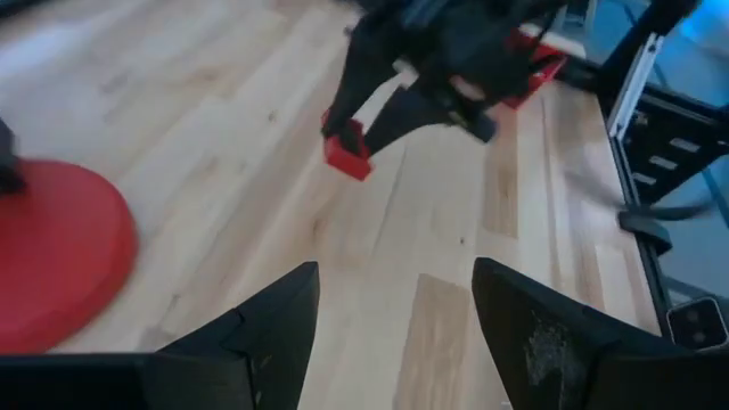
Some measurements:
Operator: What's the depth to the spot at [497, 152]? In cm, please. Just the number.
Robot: 44.4
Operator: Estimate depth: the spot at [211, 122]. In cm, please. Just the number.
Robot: 36.6
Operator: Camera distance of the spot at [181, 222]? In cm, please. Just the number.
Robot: 29.3
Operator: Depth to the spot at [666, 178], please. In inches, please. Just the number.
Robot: 25.5
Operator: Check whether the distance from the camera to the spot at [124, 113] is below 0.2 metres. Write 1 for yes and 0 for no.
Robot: 0
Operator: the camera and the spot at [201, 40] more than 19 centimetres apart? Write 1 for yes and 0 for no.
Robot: 1
